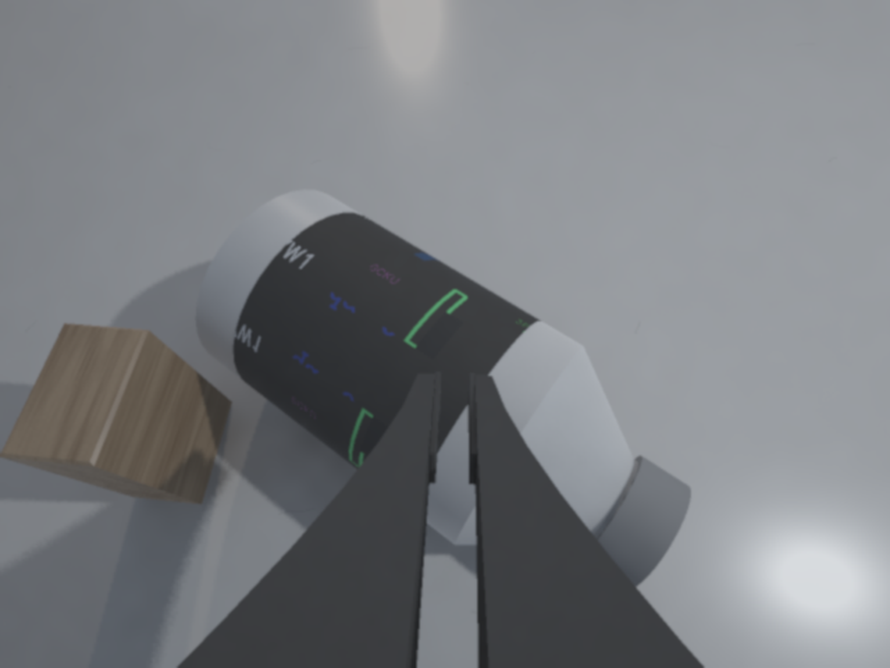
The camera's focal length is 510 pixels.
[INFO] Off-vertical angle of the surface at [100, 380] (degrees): 90
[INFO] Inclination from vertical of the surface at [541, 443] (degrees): 53
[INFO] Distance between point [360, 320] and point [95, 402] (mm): 65
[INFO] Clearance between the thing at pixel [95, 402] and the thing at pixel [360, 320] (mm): 6
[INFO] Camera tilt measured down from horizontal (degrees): 63
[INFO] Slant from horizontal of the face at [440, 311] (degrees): 14
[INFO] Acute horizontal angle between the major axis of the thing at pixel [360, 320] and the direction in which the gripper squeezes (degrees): 34
